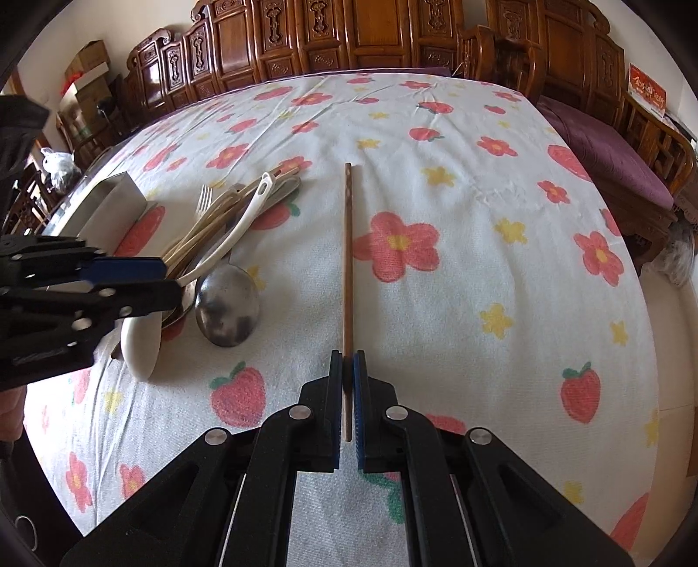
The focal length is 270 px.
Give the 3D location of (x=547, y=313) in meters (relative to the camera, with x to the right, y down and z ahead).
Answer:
(0.118, 0.012, 0.127)

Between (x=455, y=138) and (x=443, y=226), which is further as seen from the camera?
(x=455, y=138)

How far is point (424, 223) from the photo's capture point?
172 millimetres

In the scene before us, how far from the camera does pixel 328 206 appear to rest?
19.1 centimetres

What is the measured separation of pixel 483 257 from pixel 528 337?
5.7 cm

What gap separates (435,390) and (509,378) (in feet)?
0.132

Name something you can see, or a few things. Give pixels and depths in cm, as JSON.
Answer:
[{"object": "brown chopstick", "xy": [348, 262], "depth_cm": 16.1}, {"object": "flowered tabletop", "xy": [480, 196], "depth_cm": 18.1}]

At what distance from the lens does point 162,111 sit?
110.0 cm

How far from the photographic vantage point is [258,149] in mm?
264

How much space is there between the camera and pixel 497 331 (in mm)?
128

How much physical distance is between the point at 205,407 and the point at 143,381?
5.6 centimetres

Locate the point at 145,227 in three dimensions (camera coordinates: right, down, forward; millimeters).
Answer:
(-220, -74, 227)

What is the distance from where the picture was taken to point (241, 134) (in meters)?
0.301

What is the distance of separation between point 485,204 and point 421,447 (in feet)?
0.584

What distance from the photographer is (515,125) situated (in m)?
0.251

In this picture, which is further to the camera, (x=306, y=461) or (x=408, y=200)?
(x=408, y=200)

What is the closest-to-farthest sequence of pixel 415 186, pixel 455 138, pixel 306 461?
pixel 306 461
pixel 415 186
pixel 455 138

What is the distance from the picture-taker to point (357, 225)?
0.178 m
